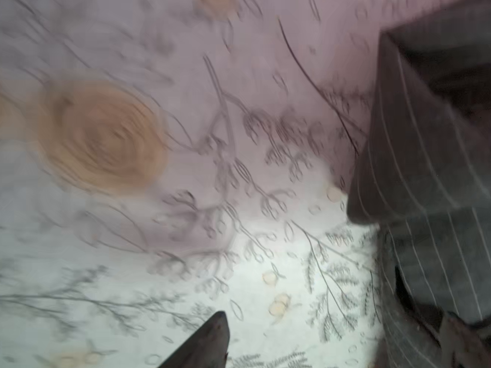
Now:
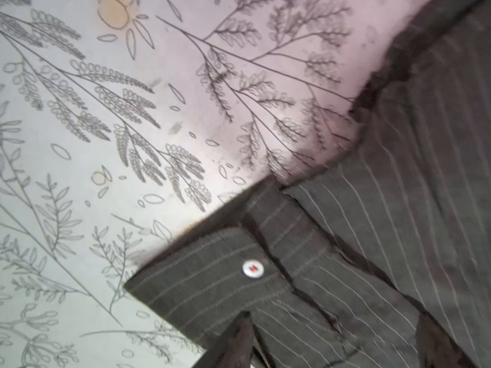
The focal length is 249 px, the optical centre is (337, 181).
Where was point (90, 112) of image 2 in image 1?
out of view
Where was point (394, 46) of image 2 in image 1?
moved
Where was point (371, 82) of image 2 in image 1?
moved
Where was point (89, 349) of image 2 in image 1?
out of view
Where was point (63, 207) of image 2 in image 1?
out of view
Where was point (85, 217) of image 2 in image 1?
out of view
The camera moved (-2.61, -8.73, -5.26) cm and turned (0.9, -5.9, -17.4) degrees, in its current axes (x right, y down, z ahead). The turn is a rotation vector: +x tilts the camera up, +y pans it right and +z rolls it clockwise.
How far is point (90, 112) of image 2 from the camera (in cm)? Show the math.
Match in image 1: out of view, so can't triangulate
Depth by eye ≈ 10.6 cm
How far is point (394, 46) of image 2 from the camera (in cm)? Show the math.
Match in image 1: it moved, so can't triangulate
Depth by eye ≈ 11.8 cm
